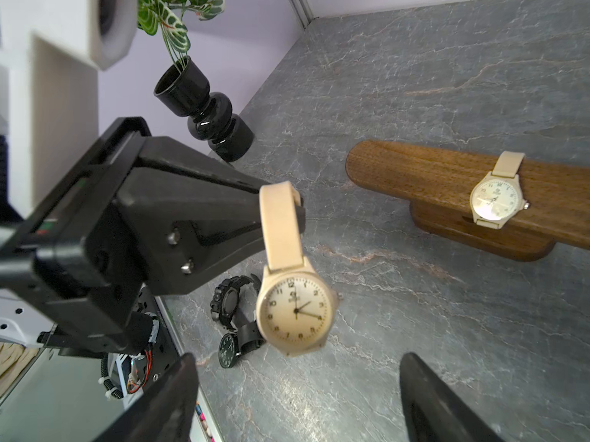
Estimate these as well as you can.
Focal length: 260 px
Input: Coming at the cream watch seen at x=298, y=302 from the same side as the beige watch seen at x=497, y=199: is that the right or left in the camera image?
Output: right
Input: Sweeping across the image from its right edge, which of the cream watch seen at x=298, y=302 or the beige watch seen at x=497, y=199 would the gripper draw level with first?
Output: the beige watch
